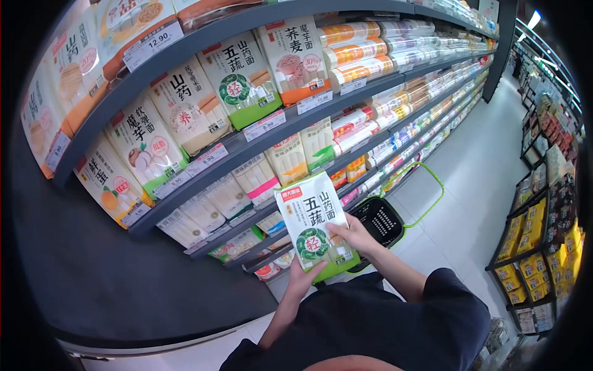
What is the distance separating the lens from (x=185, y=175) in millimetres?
366

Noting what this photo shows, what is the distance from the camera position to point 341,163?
732 mm

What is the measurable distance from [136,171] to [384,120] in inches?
34.87

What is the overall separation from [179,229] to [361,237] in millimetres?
565

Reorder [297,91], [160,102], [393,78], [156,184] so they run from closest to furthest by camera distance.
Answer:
[160,102], [156,184], [297,91], [393,78]

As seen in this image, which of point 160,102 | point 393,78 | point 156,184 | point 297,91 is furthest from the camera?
point 393,78

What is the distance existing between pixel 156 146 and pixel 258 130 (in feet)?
0.80

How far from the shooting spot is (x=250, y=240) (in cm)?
84.2

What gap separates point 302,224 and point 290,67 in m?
0.37

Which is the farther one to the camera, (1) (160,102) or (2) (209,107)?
(2) (209,107)

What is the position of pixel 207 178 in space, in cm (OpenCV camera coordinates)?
(-22.3, -1.2, 41.0)

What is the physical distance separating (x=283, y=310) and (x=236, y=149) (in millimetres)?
400

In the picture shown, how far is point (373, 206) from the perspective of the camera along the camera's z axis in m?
1.32

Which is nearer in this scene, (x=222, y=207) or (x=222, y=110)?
(x=222, y=110)

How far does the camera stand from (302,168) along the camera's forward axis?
2.180 feet

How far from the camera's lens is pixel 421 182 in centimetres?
155.1

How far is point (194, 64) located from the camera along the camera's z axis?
310 millimetres

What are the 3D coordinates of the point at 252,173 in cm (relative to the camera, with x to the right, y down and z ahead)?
(-15.5, -3.2, 58.2)

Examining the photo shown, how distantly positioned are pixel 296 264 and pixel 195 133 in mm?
397

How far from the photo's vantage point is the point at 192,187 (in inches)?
15.87

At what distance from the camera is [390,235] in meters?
1.35

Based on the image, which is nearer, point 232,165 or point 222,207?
point 232,165

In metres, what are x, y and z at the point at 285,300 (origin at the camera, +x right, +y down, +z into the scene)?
(-0.039, 0.277, 0.389)
